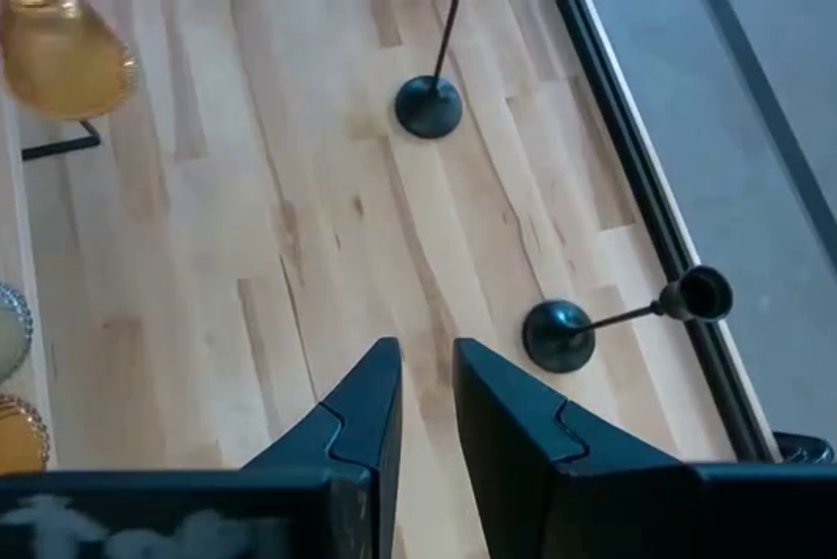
Compared with the amber ribbed holder at pixel (69,61), which side is the dark round holder at pixel (427,100) on in the image, left or right?
Answer:
Right
Looking at this image, is the dark round holder at pixel (427,100) narrow enough for a gripper whose fingers open to 0.028 m? Write 1 for yes and 0 for no.
Answer:
0
Quick one: is the dark round holder at pixel (427,100) closer to the lens than the amber ribbed holder at pixel (69,61), or farther?
Answer:
Farther
